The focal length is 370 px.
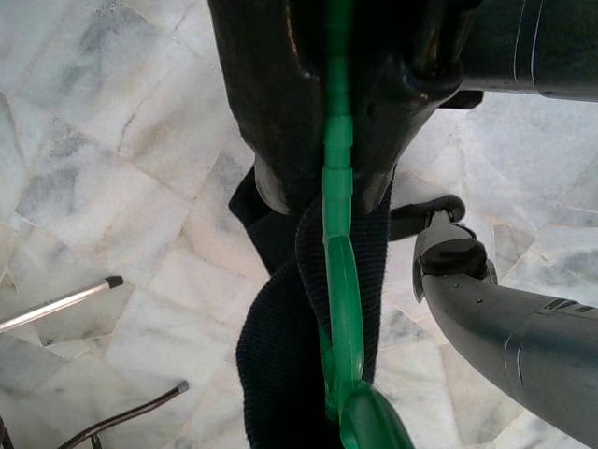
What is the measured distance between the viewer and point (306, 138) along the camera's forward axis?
0.064 metres

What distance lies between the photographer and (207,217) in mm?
825

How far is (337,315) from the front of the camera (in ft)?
0.241

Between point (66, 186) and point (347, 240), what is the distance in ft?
3.054

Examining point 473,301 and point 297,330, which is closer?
point 297,330

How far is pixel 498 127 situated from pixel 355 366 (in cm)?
77.6

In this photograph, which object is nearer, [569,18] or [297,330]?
[297,330]

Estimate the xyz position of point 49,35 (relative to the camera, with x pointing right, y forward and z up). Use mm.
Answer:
(-503, 735, 386)

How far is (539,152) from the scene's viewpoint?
0.726m

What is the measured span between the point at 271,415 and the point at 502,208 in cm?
79.4

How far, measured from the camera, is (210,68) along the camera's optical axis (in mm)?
736

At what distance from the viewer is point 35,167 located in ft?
2.690

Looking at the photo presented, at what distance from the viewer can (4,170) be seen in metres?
0.825

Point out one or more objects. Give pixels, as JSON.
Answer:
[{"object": "green plastic hanger", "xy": [338, 310]}]

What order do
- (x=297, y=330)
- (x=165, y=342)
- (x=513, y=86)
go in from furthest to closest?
(x=165, y=342), (x=513, y=86), (x=297, y=330)

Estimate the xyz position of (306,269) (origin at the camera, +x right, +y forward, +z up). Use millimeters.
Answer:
(1, 81, -9)

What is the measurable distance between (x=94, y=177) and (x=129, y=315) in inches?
13.65

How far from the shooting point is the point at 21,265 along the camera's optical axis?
2.924 ft
